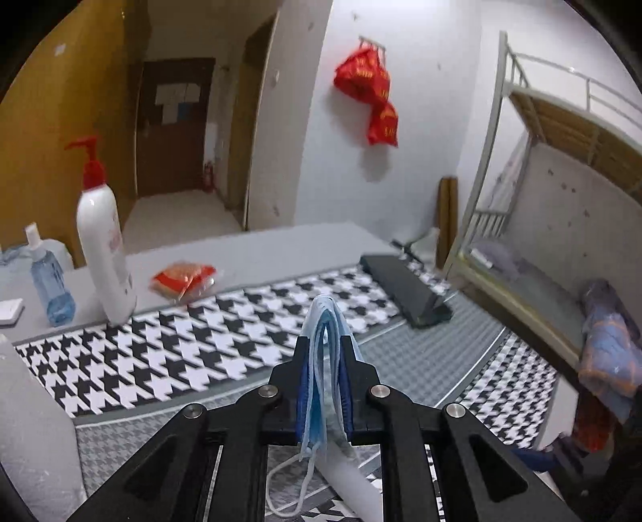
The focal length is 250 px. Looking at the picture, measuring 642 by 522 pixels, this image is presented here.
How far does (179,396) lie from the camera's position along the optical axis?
0.543 ft

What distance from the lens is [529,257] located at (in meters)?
1.51

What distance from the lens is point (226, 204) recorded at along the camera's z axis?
2.60 m

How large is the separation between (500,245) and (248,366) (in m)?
1.72

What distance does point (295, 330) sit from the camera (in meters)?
0.26

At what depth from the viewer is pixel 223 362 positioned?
0.21 metres

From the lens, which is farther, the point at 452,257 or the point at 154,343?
the point at 452,257

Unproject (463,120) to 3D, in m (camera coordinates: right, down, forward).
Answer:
(1.257, -1.424, 1.601)

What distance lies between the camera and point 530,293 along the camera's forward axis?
101.3cm

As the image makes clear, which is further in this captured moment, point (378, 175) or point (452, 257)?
point (378, 175)

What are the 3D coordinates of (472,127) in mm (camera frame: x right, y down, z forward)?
(1386, -1402, 1651)

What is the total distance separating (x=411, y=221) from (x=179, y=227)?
2.15 metres

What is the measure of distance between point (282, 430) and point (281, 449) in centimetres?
11.9

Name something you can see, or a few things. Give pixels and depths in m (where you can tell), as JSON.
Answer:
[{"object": "table", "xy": [249, 249], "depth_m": 0.382}, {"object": "folded blue mask", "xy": [324, 321]}]

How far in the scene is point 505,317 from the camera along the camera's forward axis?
1.45 metres

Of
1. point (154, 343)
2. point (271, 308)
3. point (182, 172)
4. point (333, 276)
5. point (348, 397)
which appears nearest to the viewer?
point (348, 397)

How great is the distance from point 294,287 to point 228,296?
0.09 m

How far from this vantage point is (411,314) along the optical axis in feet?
0.96
